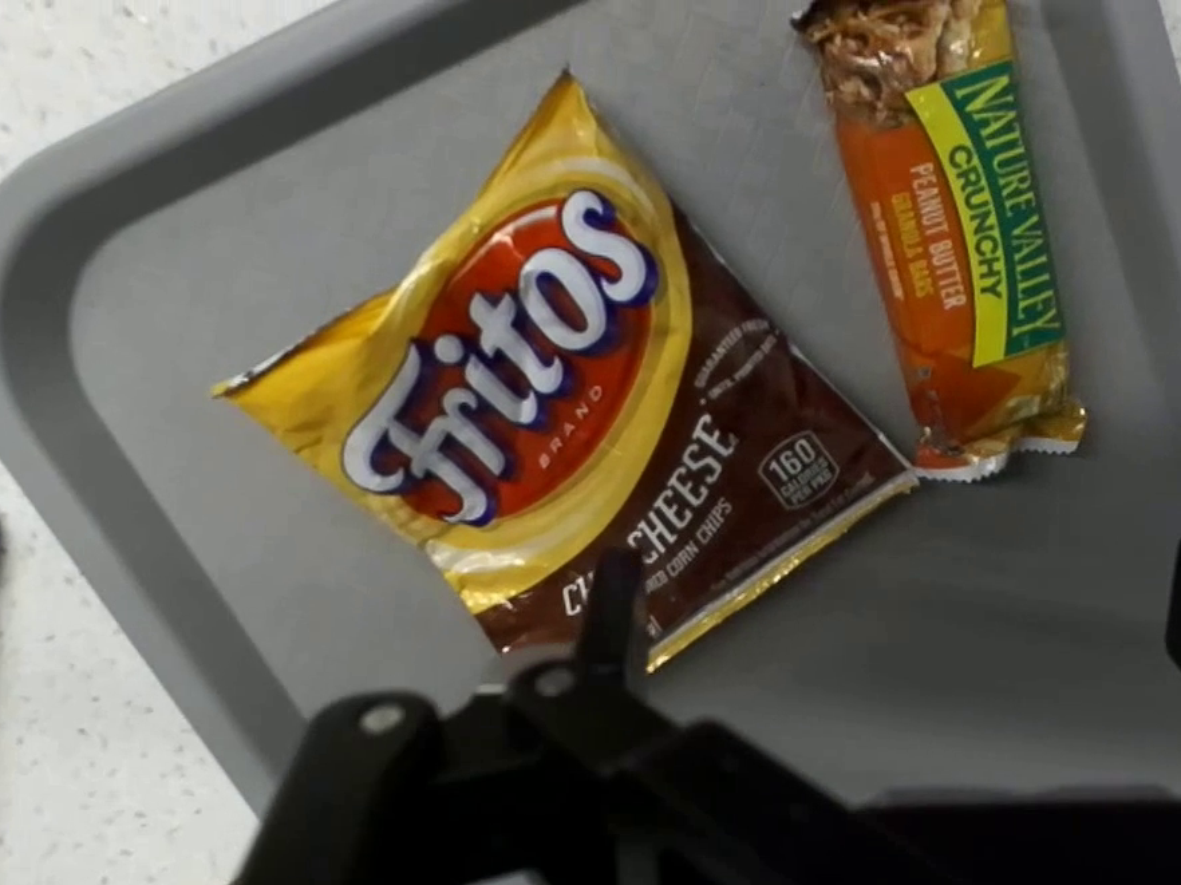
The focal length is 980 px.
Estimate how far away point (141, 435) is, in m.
0.265
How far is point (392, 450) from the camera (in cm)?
23.7
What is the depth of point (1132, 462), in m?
0.276
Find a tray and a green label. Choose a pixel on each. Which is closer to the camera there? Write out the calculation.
Tray: at (946, 664), depth ≈ 29.5 cm
Green label: at (968, 109), depth ≈ 22.1 cm
Depths: 22.1 < 29.5
Closer: green label
